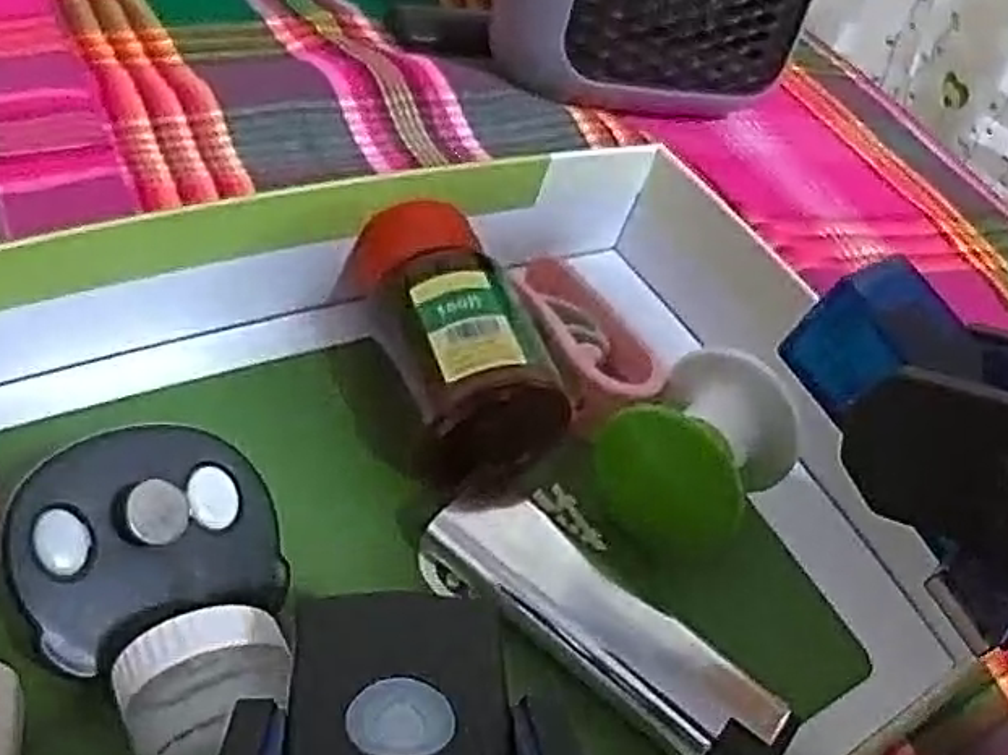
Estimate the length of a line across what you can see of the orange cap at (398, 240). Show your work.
Physical span: about 2.5 cm
Edges: (353, 256), (466, 218)
Apparent span = sqrt((466 - 353)^2 + (256 - 218)^2) = 119 px
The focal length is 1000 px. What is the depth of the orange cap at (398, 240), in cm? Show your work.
Distance = focal length * physical span / apparent span = 1000 * 2.5 / 119 = 21.0 cm
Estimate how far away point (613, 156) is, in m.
0.230
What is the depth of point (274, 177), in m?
0.255
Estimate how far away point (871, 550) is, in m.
0.211
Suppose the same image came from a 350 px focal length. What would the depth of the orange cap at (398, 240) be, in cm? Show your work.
Distance = focal length * physical span / apparent span = 350 * 2.5 / 119 = 7.4 cm
